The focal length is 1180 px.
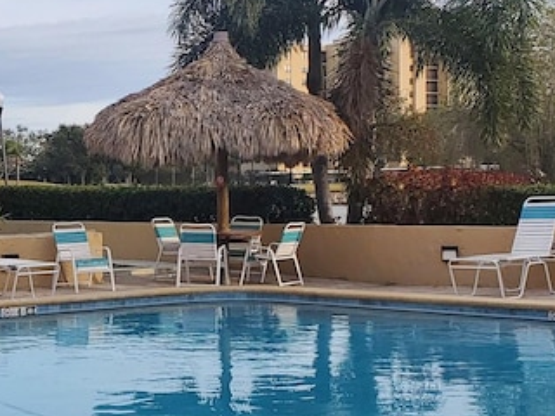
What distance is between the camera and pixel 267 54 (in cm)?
1867

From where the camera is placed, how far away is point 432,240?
14.9 metres

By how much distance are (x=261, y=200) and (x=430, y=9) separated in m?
3.95

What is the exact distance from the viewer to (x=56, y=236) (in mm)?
14311

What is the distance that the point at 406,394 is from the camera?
8193 mm

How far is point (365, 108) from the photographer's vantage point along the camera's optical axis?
16836 mm

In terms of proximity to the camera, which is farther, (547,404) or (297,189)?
(297,189)

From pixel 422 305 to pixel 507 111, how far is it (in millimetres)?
5050

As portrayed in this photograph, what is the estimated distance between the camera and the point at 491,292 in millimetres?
13817

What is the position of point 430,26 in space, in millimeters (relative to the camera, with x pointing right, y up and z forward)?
(2191, 2592, 17172)

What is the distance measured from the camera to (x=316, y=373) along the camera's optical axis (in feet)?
29.7

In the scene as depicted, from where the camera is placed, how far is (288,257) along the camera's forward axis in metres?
14.8

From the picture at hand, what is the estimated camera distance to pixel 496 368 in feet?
30.6

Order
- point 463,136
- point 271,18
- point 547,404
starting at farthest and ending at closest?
point 463,136
point 271,18
point 547,404

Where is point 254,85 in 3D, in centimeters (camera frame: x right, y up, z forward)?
(-31, 162, 1571)

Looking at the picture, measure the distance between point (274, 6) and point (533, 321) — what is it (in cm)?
783

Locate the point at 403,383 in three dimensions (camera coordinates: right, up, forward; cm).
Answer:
(92, -128, 863)

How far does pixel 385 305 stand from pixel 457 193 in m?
2.80

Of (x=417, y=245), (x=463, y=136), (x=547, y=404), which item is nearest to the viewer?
(x=547, y=404)

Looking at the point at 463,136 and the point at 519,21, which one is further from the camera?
the point at 463,136

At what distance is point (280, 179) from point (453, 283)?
662 inches

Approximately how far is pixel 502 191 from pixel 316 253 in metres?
2.64

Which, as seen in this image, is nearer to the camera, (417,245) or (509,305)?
(509,305)
